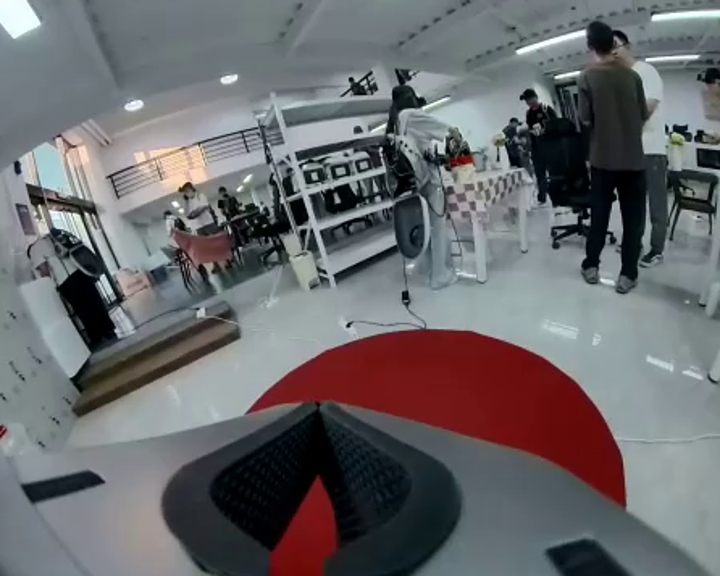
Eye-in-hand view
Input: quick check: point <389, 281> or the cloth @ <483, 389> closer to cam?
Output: The cloth @ <483, 389>
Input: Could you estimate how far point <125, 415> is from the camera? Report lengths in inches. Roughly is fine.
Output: 48 inches
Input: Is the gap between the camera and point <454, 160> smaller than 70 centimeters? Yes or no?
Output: No
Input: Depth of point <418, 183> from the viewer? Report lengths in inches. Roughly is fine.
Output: 60 inches
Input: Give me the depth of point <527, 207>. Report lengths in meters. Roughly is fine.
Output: 1.90 meters
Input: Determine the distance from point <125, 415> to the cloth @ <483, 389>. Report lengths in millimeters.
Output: 2270 millimeters
